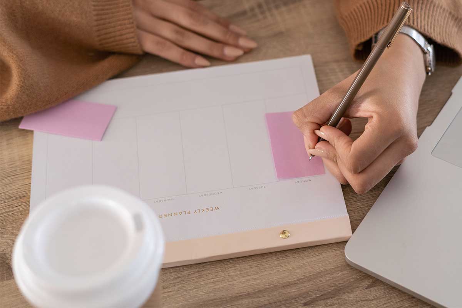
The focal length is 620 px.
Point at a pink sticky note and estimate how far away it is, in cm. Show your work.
Pixel: (72, 119)
Edges: (21, 122), (111, 117)
Apparent span = √((111 − 21)² + (122 − 117)²) = 90 px
Physical span ≈ 8.6 cm
Depth = focal length × physical span / apparent span = 620 × 8.6 / 90 = 59.2 cm
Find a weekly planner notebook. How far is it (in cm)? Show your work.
Pixel: (208, 159)
Edges: (35, 131), (337, 182)
Apparent span = √((337 − 35)² + (182 − 131)²) = 306 px
Physical span ≈ 27.7 cm
Depth = focal length × physical span / apparent span = 620 × 27.7 / 306 = 56.1 cm
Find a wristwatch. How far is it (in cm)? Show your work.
Pixel: (419, 42)
Edges: (383, 28), (434, 57)
Apparent span = √((434 − 383)² + (57 − 28)²) = 59 px
Physical span ≈ 5.5 cm
Depth = focal length × physical span / apparent span = 620 × 5.5 / 59 = 57.8 cm
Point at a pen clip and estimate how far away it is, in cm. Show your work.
Pixel: (400, 25)
Edges: (388, 47), (409, 6)
Apparent span = √((409 − 388)² + (47 − 6)²) = 46 px
Physical span ≈ 3.4 cm
Depth = focal length × physical span / apparent span = 620 × 3.4 / 46 = 45.8 cm
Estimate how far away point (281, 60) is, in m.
0.614
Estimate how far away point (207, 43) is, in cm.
63.2
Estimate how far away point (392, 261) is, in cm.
49.5
